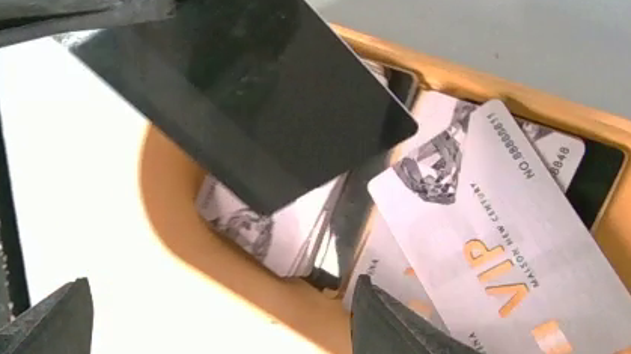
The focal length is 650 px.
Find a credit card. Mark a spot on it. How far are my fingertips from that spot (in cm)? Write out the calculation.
Where the fingertips would meet: pixel (220, 295), depth: about 14.9 cm
Credit card: pixel (520, 282), depth: about 20.9 cm
Ahead = object depth - fingertip depth = 20.9 - 14.9 = 6.0 cm
Right of the fingertips: about 9.6 cm
Down from the fingertips: about 0.3 cm
Straight-line distance = sqrt(ahead^2 + right^2 + down^2) = sqrt(6.0^2 + 9.6^2 + 0.3^2) = 11.3 cm
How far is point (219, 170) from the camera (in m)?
0.169
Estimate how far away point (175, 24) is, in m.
0.145
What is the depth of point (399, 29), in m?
0.238
